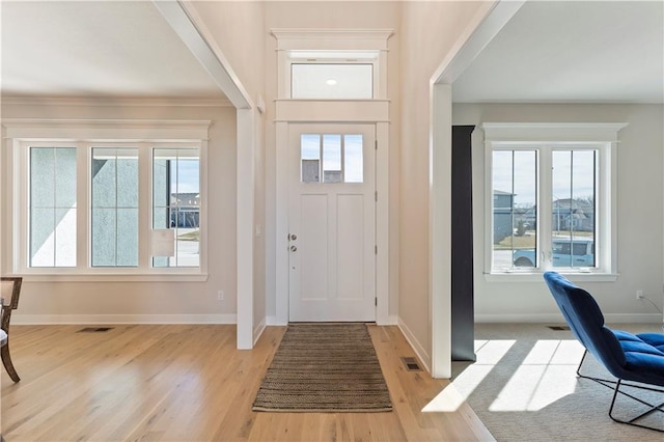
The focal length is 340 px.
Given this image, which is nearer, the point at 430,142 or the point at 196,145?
the point at 430,142

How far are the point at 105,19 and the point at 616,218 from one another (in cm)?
573

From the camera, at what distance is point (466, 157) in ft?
9.87

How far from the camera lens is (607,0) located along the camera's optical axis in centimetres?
239

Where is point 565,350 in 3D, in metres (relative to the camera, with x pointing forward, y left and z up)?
(3.37, -2.29, -1.26)

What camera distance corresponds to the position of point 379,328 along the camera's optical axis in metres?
3.93

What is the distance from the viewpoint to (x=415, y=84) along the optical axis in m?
3.33

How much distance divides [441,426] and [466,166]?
2.02 metres

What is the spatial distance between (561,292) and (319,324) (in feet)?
8.20

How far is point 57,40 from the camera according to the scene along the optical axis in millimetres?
2840

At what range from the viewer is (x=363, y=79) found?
13.9 feet

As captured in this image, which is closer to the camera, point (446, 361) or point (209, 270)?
point (446, 361)

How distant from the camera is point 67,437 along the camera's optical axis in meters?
2.00

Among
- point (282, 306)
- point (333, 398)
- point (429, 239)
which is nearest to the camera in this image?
point (333, 398)

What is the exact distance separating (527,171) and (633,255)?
1.67m

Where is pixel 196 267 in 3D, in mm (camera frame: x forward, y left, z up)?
(4281, 1683, -574)

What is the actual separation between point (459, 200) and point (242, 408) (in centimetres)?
233

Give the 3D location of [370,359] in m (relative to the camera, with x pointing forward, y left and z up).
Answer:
(3.04, -0.34, -1.22)

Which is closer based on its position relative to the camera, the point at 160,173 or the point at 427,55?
the point at 427,55

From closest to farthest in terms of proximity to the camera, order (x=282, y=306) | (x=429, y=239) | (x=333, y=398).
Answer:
(x=333, y=398), (x=429, y=239), (x=282, y=306)

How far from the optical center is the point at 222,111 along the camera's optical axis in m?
4.23

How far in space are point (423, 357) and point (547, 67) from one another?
3.01m

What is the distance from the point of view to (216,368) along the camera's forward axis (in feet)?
9.46
